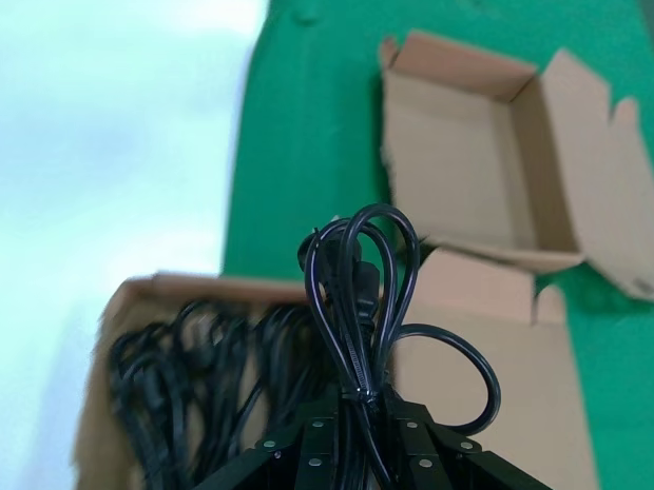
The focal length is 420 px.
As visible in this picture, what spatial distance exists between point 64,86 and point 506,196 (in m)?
0.471

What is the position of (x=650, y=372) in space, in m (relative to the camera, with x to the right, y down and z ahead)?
(0.360, 0.142, 0.450)

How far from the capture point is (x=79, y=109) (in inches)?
14.77

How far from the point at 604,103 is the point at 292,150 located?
46.1cm

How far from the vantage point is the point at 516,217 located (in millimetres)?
474

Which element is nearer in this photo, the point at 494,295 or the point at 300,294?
the point at 300,294

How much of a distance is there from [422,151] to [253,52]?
0.706ft

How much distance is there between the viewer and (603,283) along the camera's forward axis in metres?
0.477

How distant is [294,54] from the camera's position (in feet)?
1.525

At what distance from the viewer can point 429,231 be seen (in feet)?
1.417

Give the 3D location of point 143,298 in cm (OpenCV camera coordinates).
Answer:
(-14.1, 4.2, 31.9)

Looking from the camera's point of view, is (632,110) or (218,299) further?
(632,110)

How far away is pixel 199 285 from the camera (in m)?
0.297

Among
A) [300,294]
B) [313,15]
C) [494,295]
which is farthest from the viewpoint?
[313,15]

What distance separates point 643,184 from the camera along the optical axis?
550 millimetres

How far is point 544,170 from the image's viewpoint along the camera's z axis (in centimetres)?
47.0

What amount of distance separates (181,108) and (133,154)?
0.069 metres

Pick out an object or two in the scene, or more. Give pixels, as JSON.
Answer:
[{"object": "cord", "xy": [361, 300]}]
